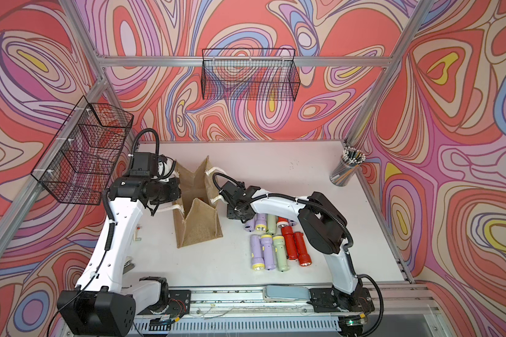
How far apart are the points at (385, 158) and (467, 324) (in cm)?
58.2
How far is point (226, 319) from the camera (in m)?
0.723
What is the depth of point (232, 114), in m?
1.141
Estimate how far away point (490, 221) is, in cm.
58.2
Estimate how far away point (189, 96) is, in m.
1.055
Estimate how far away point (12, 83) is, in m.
0.573
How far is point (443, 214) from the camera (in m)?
0.704
